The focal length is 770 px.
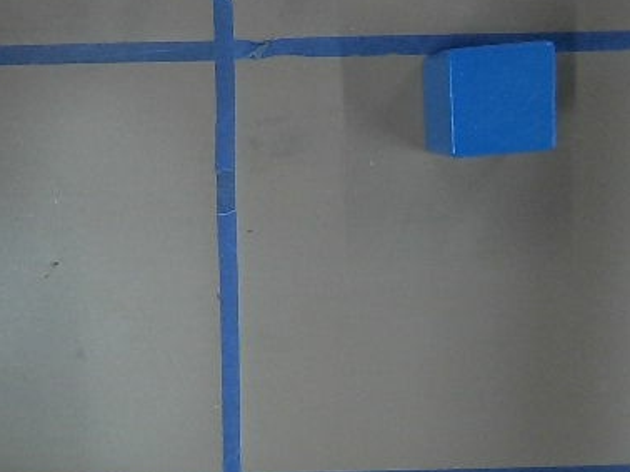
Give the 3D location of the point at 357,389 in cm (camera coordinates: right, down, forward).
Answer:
(2.4, 8.7, 43.6)

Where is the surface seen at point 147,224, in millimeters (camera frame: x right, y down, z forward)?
(-90, -6, 409)

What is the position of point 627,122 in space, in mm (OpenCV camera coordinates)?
(165, -60, 427)

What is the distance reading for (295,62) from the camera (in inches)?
15.92

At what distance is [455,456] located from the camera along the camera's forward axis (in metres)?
0.448

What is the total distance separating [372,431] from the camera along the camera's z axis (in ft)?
1.445

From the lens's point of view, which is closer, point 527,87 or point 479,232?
point 527,87

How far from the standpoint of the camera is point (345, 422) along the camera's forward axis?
0.438 m

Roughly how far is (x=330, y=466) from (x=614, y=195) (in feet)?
0.709

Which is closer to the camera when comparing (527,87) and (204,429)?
(527,87)

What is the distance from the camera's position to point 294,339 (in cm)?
42.8

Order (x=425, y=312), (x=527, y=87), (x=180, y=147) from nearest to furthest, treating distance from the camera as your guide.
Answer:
(x=527, y=87), (x=180, y=147), (x=425, y=312)

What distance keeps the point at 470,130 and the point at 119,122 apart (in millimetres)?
178

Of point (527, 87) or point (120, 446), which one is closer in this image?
point (527, 87)

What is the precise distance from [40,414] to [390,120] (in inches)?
9.92

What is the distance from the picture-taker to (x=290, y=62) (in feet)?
1.326

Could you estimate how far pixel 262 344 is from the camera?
42.6cm

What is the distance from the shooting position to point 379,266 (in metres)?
0.426

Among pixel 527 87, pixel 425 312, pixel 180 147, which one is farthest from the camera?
pixel 425 312

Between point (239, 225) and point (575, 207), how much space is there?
0.598ft

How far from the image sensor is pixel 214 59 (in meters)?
0.400

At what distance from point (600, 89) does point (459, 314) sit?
140 mm

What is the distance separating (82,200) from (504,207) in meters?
0.227
